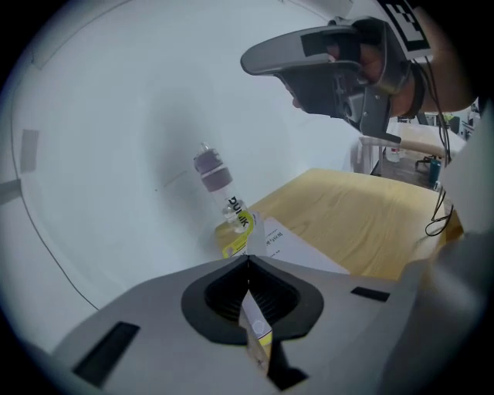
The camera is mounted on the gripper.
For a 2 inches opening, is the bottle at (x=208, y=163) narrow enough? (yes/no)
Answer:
no
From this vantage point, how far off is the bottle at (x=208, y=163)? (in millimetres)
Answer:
293 millimetres
